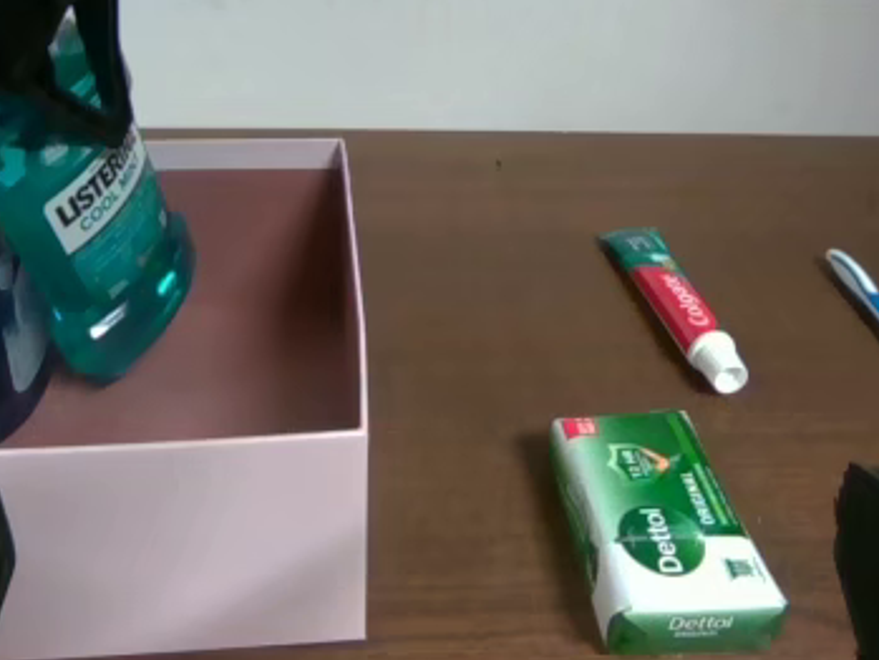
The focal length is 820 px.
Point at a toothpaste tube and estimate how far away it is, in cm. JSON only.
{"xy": [640, 250], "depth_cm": 45.9}
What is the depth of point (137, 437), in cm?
33.9
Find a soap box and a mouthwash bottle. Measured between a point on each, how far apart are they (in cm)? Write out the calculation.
Soap box: pixel (686, 588), depth ≈ 25.2 cm
Mouthwash bottle: pixel (69, 192), depth ≈ 27.8 cm
Difference in the image plane ≈ 23.6 cm
Depth difference = 27.8 - 25.2 = 2.6 cm
Total distance = √(difference in the image plane² + depth difference²) = √(23.6² + 2.6²) = 23.7 cm
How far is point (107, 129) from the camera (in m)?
0.282
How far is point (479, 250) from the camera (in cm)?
48.1
